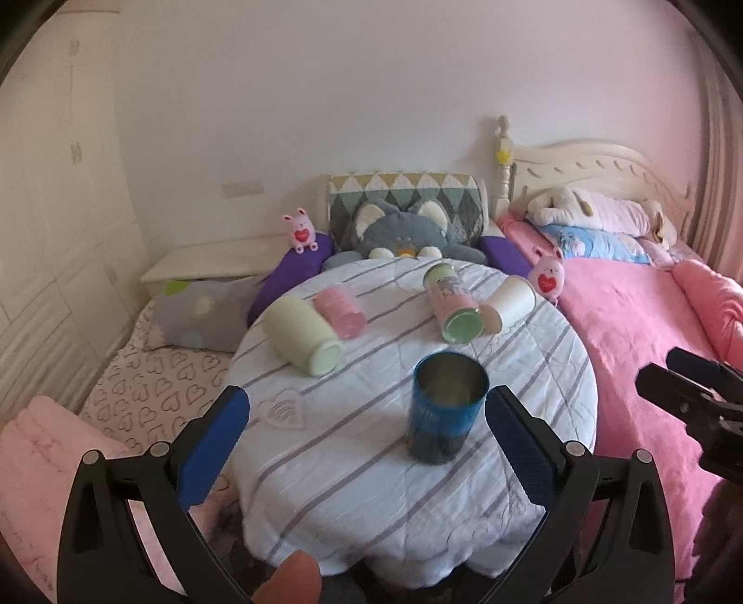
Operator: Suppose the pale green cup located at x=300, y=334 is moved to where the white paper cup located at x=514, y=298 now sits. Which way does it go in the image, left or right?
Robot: Right
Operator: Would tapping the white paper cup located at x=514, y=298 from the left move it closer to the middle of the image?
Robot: No
